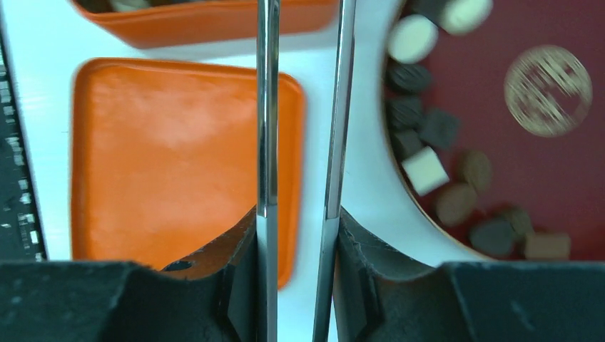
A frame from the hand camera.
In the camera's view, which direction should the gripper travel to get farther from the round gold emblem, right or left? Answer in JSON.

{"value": "left"}

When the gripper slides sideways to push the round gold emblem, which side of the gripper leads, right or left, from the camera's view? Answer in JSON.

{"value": "right"}

